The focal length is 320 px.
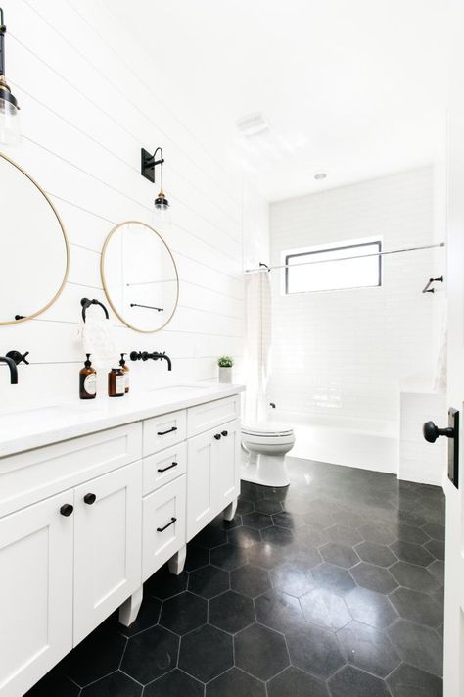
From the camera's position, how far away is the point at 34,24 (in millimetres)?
1375

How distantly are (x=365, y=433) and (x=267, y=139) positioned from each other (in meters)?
2.82

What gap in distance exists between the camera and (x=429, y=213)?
3.21 metres

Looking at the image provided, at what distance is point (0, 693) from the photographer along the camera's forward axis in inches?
32.1

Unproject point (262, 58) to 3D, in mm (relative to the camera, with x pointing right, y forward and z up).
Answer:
(195, 2029, 1831)

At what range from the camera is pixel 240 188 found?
3.28 m

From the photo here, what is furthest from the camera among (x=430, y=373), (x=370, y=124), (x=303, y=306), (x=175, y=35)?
(x=303, y=306)

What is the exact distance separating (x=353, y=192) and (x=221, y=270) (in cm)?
186

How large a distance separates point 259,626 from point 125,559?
619mm

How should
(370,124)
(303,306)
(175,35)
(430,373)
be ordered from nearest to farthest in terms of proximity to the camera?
1. (175,35)
2. (370,124)
3. (430,373)
4. (303,306)

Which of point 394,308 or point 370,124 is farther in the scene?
point 394,308

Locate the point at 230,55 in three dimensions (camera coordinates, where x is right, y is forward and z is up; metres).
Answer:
(-0.01, 2.00, 1.83)

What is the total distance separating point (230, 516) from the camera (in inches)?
81.6

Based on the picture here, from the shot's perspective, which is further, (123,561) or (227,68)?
(227,68)

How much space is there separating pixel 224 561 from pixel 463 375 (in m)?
1.63

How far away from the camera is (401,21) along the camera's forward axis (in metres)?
1.80

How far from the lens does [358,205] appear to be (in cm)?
352

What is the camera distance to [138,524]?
4.12ft

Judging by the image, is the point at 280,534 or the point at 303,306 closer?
the point at 280,534

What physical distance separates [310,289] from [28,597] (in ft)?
11.8

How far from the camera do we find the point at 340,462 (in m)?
3.12

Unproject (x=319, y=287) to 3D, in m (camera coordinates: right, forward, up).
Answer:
(1.04, 3.80, 0.72)

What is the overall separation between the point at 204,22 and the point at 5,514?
250 cm
